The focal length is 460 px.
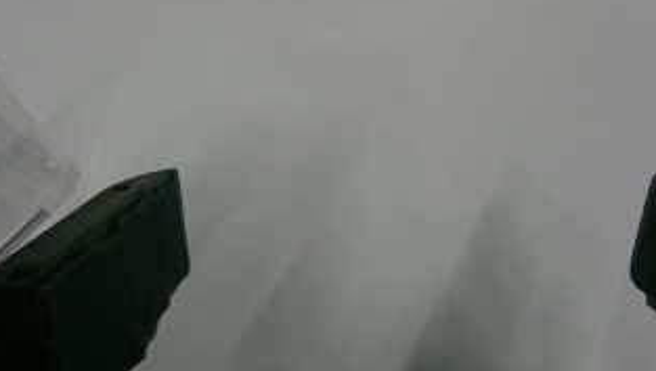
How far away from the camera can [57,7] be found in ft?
0.568

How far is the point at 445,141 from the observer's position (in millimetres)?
156

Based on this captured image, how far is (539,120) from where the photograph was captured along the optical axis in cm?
16.3

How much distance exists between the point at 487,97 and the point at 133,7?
138 millimetres

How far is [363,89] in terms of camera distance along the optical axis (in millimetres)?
165

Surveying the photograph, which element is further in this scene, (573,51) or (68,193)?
(573,51)

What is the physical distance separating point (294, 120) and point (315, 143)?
1.2cm

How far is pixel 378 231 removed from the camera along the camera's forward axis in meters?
0.139

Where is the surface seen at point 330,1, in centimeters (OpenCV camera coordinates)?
(0.1, -7.6, 18.5)

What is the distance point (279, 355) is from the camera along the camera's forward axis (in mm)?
122

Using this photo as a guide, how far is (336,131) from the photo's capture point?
0.155 meters

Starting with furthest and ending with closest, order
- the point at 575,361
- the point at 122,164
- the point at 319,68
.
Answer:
the point at 319,68 > the point at 122,164 > the point at 575,361

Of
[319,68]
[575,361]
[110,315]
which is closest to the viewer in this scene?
[110,315]

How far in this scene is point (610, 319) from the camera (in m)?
0.131

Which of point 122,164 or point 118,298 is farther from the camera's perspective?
point 122,164

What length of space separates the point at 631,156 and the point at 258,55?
143mm

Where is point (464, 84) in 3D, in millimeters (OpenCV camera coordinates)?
(52, -38, 169)

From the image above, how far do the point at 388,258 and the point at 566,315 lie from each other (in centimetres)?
5.6

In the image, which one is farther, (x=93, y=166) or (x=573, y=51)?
(x=573, y=51)

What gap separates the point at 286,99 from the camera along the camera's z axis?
0.160 m

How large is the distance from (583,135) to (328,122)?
0.313 ft

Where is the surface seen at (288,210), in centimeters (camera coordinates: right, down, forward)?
(-1.2, 0.8, 14.1)

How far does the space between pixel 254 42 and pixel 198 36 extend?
0.81 inches
